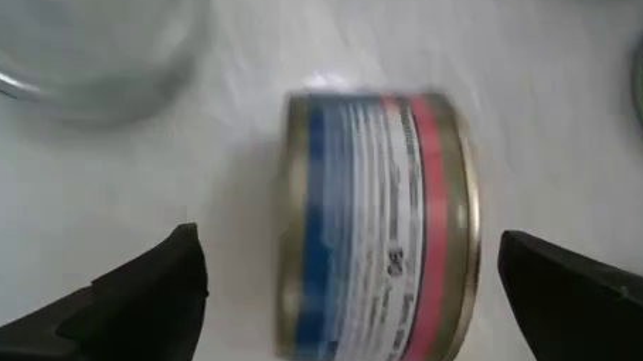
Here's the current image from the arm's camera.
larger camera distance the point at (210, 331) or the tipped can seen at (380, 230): The point at (210, 331).
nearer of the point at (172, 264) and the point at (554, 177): The point at (172, 264).
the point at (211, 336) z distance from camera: 0.18 meters.
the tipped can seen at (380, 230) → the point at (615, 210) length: 0.16 meters.
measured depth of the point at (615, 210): 0.21 meters.
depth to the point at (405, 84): 0.20 meters.
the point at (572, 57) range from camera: 0.22 meters.
